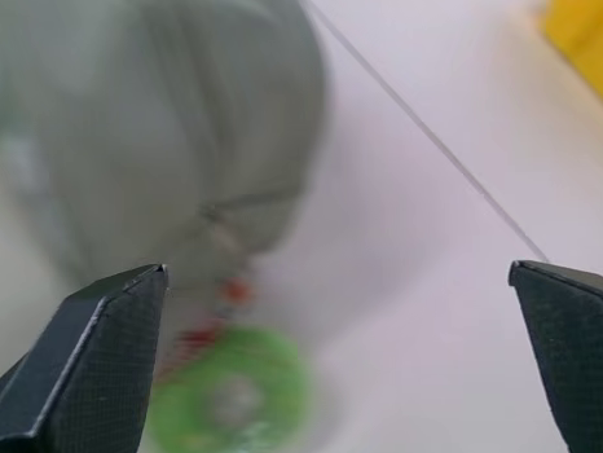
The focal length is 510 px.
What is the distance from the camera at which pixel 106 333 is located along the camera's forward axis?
0.071 metres

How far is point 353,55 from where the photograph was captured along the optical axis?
0.361 meters

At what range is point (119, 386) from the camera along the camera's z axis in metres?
0.073

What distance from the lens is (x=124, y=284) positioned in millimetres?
82

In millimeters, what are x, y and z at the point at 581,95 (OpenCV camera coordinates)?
(212, -99, 394)

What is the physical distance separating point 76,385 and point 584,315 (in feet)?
0.239

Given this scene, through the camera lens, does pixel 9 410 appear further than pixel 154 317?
No

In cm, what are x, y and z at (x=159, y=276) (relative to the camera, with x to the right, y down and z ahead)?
(-2.7, 1.0, 9.7)

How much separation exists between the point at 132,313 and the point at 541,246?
0.282m

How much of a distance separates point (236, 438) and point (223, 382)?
24 mm

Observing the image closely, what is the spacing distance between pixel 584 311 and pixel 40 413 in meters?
0.076

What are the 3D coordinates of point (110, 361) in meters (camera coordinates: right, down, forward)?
(-0.027, 0.019, 0.071)

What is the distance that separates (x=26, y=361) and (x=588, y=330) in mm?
79

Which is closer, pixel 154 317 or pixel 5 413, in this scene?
pixel 5 413

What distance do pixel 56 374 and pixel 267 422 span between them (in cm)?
17.1

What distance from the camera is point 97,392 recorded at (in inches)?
2.63

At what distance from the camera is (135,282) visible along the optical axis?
0.084 meters

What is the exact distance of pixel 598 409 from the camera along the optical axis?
0.240 ft

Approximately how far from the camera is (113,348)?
0.072 m

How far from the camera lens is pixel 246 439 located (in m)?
0.211
